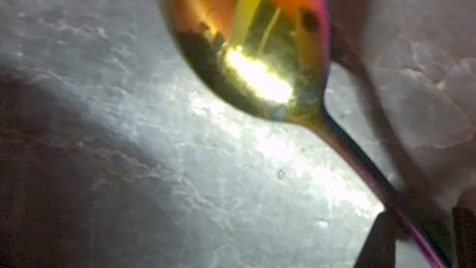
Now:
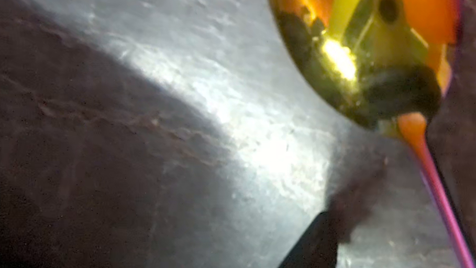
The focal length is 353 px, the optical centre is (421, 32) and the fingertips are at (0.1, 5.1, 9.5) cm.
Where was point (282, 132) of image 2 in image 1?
[186, 150]
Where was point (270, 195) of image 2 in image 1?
[185, 209]
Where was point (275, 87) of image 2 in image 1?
[173, 110]
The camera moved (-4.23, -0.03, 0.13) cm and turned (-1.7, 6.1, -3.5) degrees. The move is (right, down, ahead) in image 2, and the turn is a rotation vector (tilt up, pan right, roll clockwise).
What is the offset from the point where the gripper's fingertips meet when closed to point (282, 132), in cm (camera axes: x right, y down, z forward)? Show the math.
In image 1: (186, 150)
Lens distortion: small
Corrected for the turn = (186, 150) rotated by (1.7, -6.1, 3.5) degrees = (123, 131)
Parallax in x = 123 - 282 = -159 px
Pixels from centre = 123 - 421 = -298 px
Depth = (focal length * move right - pixels from centre * move ahead) / parallax = (353 * (-4.23) - (-298) * 0.13) / (-159) = (-1493.19 - (-38.74)) / (-159) = -1454.45 / (-159) = 9.1 cm
Right of the camera ~ -3.6 cm
Down from the camera ~ 2.4 cm
From the fingertips = (right, down, depth) - fingertips = (-3.6, 2.4, 9.1) - (0.1, 5.1, 9.5) = (-3.7, -2.7, -0.4) cm
Would closing now pinch that exact spot? no
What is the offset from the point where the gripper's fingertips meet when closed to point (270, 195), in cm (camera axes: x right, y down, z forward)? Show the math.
In image 1: (185, 209)
Lens distortion: small
Corrected for the turn = (185, 209) rotated by (1.7, -6.1, 3.5) degrees = (119, 193)
Parallax in x = 119 - 270 = -151 px
Pixels from centre = 119 - 421 = -302 px
Depth = (focal length * move right - pixels from centre * move ahead) / parallax = (353 * (-4.23) - (-302) * 0.13) / (-151) = (-1493.19 - (-39.26)) / (-151) = -1453.93 / (-151) = 9.6 cm
Right of the camera ~ -4.1 cm
Down from the camera ~ 4.1 cm
From the fingertips = (right, down, depth) - fingertips = (-4.1, 4.1, 9.6) - (0.1, 5.1, 9.5) = (-4.2, -1.0, 0.1) cm
Would closing now pinch that exact spot? maybe
